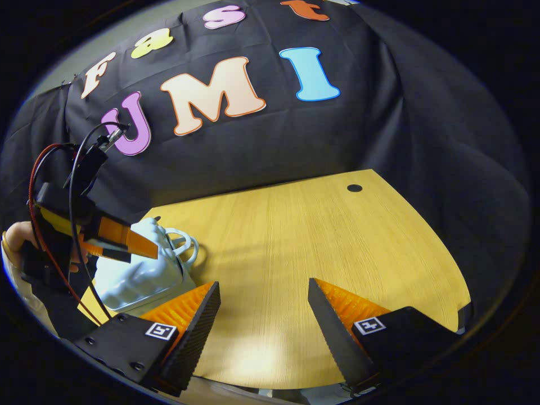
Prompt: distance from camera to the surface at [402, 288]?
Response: 0.24 metres

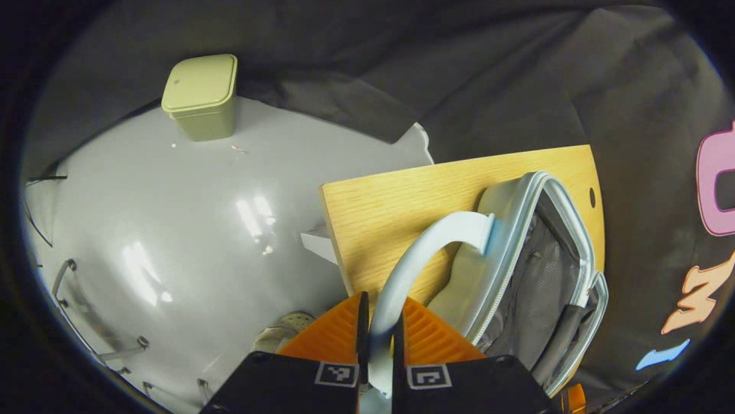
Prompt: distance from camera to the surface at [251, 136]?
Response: 0.67 metres

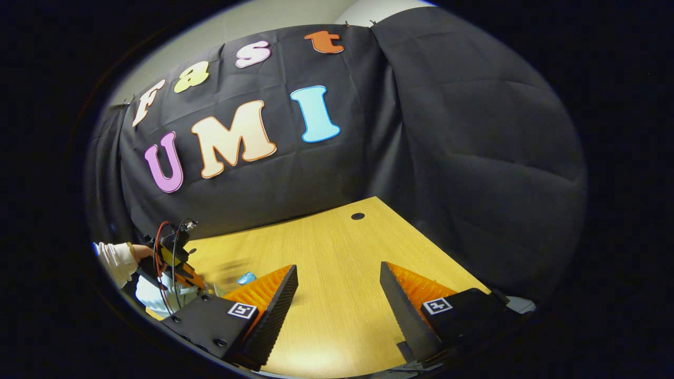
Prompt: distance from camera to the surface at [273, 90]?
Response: 0.62 metres

